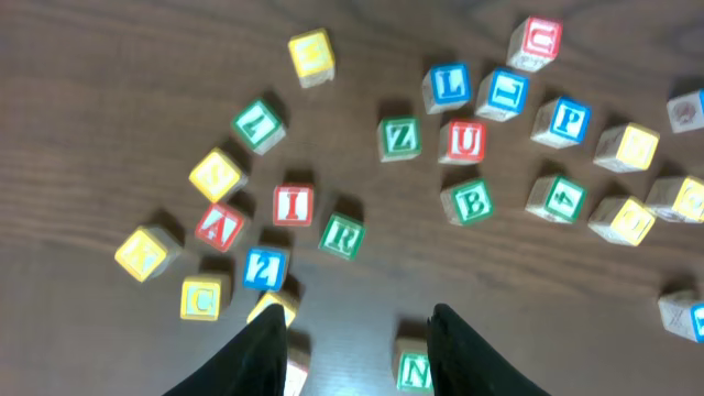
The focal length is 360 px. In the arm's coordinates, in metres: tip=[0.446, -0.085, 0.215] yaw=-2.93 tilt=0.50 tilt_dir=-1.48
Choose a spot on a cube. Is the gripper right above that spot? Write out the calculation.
Cube: at (534, 45)
Going straight down, the gripper lands at: (336, 251)
Error right in the image ~ 0.161 m
Error up in the image ~ 0.171 m
Image right, in the arm's axes = (cos(yaw), sin(yaw)) = (cos(-2.93), sin(-2.93)) = (-0.978, -0.210)
Image up, in the arm's axes = (-sin(yaw), cos(yaw)) = (0.210, -0.978)
Move = error right * image right + error up * image up = 0.161 * (-0.978, -0.210) + 0.171 * (0.210, -0.978) = (-0.122, -0.201) m
Target = tip + move = (0.446, -0.085) + (-0.122, -0.201) = (0.324, -0.286) m
Length of the move = sqrt((-0.122)**2 + (-0.201)**2) = 0.235 m
Lined up (within 0.02 m)? 0.235 >= 0.02, so no
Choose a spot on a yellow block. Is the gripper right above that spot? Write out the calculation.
Yellow block: at (309, 45)
Going straight down, the gripper lands at: (336, 251)
Error right in the image ~ -0.024 m
Error up in the image ~ 0.164 m
Image right, in the arm's axes = (cos(yaw), sin(yaw)) = (cos(-2.93), sin(-2.93)) = (-0.978, -0.210)
Image up, in the arm's axes = (-sin(yaw), cos(yaw)) = (0.210, -0.978)
Move = error right * image right + error up * image up = -0.024 * (-0.978, -0.210) + 0.164 * (0.210, -0.978) = (0.058, -0.155) m
Target = tip + move = (0.446, -0.085) + (0.058, -0.155) = (0.504, -0.240) m
Length of the move = sqrt(0.058**2 + (-0.155)**2) = 0.165 m
Lined up (within 0.02 m)? 0.165 >= 0.02, so no
